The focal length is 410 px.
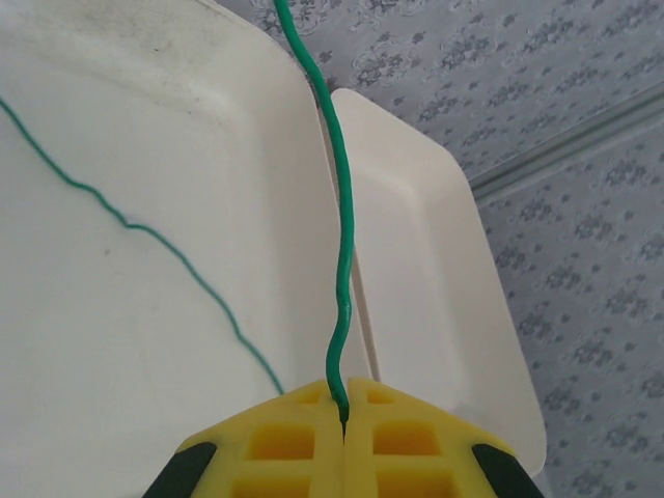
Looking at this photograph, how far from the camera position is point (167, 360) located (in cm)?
24.3

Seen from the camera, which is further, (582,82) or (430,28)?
(582,82)

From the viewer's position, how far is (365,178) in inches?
18.97

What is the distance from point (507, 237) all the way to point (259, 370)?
0.54 metres

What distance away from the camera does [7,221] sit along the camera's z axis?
0.687 ft

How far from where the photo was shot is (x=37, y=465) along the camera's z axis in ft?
0.60

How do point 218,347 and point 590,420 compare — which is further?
point 590,420

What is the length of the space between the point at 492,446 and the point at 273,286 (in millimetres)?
264

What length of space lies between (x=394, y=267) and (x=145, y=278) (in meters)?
0.28

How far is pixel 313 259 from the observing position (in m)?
0.30

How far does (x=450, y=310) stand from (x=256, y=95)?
0.33 metres

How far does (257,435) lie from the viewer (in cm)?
6.9

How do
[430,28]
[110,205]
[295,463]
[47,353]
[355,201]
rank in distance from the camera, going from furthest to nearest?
1. [355,201]
2. [430,28]
3. [110,205]
4. [47,353]
5. [295,463]

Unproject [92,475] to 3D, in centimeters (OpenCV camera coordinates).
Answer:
(-12.0, 11.1, 19.7)

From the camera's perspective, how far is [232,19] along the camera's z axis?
295mm

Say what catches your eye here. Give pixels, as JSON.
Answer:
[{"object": "green cable", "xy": [342, 260]}]

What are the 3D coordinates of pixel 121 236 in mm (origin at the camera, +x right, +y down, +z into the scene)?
(-133, -8, 251)

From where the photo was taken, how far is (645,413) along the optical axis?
542mm
